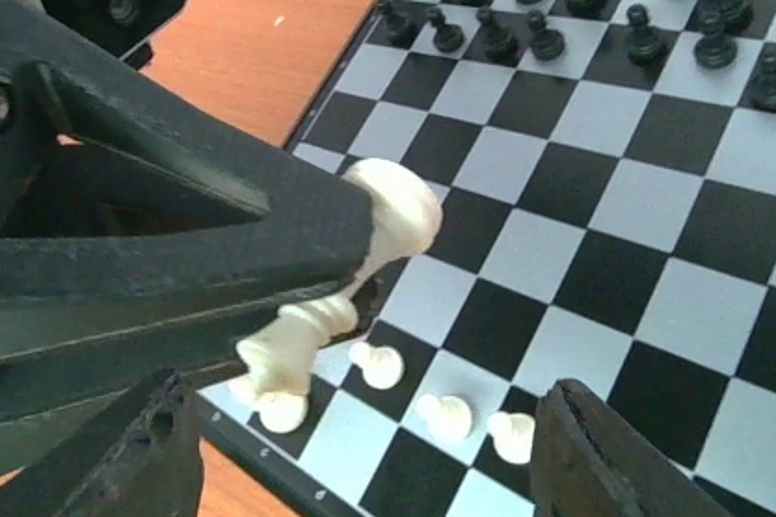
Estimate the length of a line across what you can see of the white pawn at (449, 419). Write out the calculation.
Physical span ≈ 1.7 cm
Endpoints: (423, 419), (471, 419)
Apparent span = 471 − 423 = 48 px
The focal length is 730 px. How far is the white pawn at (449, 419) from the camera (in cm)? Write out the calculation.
Distance from the camera = focal length × physical span / apparent span = 730 × 1.7 / 48 = 25.9 cm
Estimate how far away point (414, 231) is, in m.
0.118
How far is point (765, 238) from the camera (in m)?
0.240
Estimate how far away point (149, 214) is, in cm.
14.3
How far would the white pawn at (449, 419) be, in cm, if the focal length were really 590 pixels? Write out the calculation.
Distance from the camera = focal length × physical span / apparent span = 590 × 1.7 / 48 = 20.9 cm
